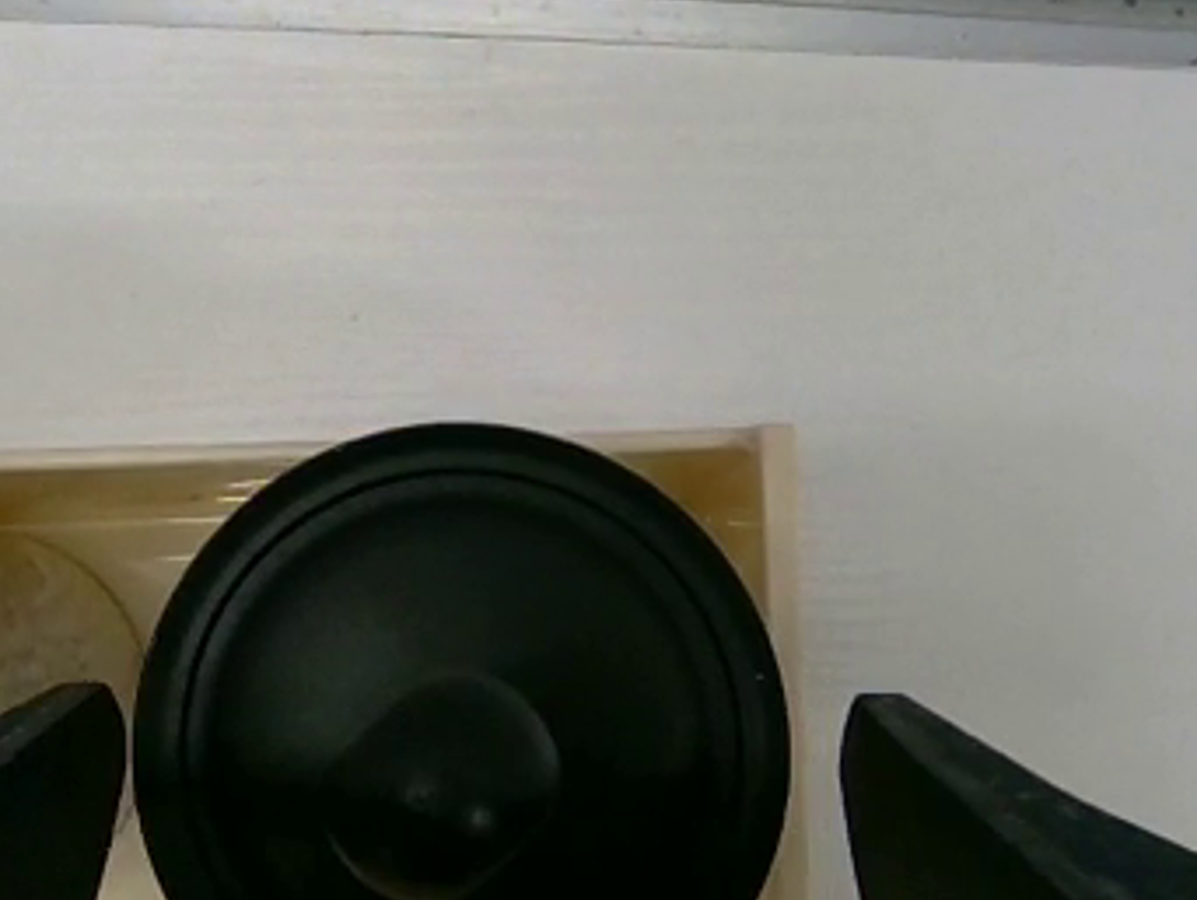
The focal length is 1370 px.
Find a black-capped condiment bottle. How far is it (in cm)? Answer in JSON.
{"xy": [460, 751], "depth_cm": 9.0}
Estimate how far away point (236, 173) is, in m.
0.243
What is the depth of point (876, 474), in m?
0.239
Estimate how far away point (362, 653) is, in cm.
12.6
